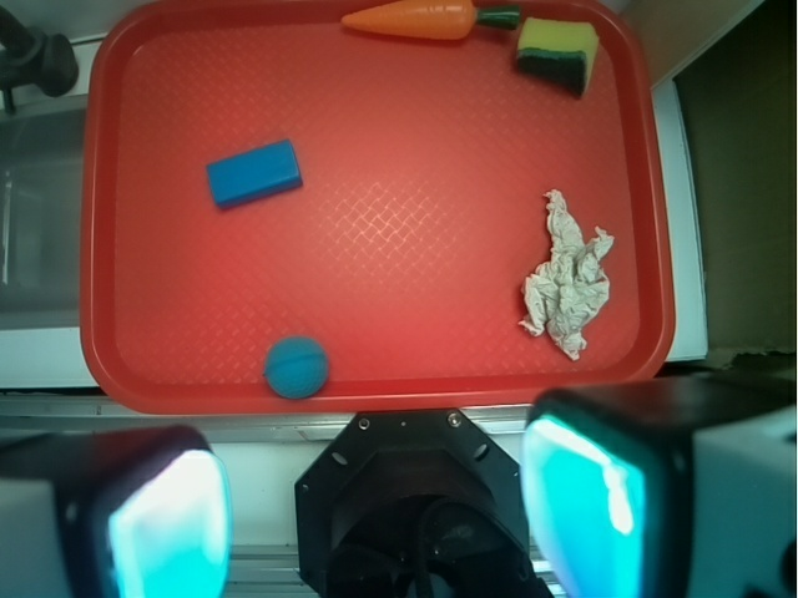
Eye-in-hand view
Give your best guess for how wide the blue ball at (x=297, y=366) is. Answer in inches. 1.6 in
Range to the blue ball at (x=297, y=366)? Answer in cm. 26.5 cm
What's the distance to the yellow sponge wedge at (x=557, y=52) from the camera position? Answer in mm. 294 mm
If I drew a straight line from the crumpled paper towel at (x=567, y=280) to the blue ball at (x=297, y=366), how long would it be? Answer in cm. 19.1 cm
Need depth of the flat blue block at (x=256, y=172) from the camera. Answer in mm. 292 mm
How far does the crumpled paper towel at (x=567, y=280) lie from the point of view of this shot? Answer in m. 0.278 m
